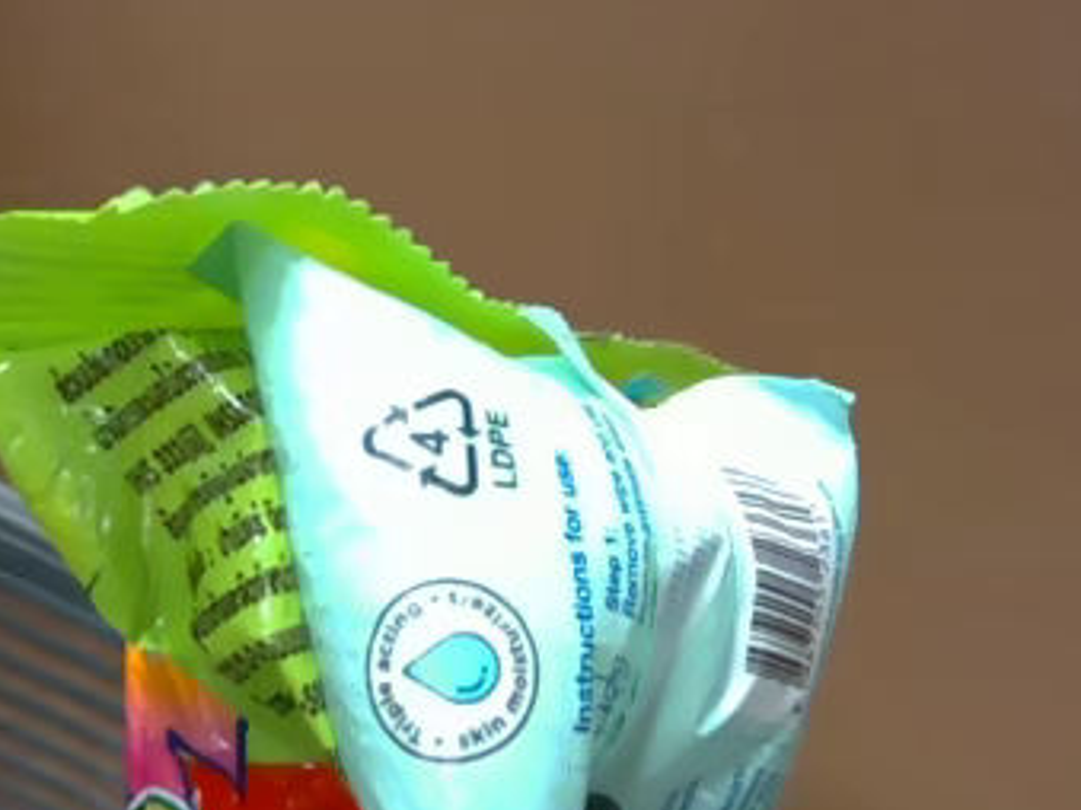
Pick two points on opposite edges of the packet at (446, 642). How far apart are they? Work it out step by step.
True size: about 8.6 cm
Opposite edges: (10, 470), (778, 773)
Size in the image = sqrt((778 - 10)^2 + (773 - 470)^2) = 826 px
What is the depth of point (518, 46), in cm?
48.0
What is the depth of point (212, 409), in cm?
10.0
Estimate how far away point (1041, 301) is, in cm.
49.5
